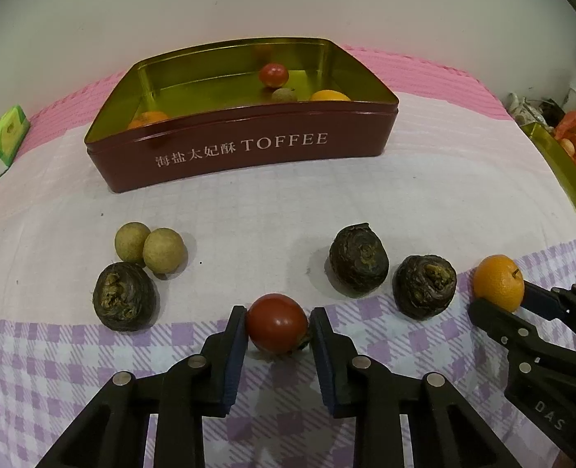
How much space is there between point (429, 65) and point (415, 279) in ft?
1.52

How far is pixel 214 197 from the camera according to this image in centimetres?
16.4

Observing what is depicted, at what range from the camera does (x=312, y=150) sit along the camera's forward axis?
7.04 inches

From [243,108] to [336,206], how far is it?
3.39 inches

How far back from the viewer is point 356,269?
121 millimetres

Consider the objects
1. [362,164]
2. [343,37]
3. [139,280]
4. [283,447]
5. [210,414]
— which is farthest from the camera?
[343,37]

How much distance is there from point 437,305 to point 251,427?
11.5 cm

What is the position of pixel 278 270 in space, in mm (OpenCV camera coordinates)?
(-5, 20, 140)

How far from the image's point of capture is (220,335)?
9.0cm

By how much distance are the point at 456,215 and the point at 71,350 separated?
29.3 cm

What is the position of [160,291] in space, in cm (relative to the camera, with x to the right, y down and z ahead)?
(-7.3, 3.2, 12.8)

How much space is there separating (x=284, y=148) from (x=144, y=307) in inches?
5.32

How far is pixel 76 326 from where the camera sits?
0.361 feet

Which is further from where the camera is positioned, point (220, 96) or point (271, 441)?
point (220, 96)

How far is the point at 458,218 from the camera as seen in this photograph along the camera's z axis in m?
0.17

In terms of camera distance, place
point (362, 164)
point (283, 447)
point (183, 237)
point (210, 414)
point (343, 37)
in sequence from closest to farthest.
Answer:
point (210, 414) < point (283, 447) < point (183, 237) < point (362, 164) < point (343, 37)

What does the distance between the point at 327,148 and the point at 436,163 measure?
11.2 centimetres

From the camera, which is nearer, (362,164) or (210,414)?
(210,414)

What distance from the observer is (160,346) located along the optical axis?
11.2 centimetres

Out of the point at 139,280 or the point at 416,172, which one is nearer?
the point at 139,280

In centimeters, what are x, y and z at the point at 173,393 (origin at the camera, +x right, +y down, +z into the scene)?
(-3.3, 4.5, 5.6)

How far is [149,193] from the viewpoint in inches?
6.47

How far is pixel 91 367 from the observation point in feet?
0.32
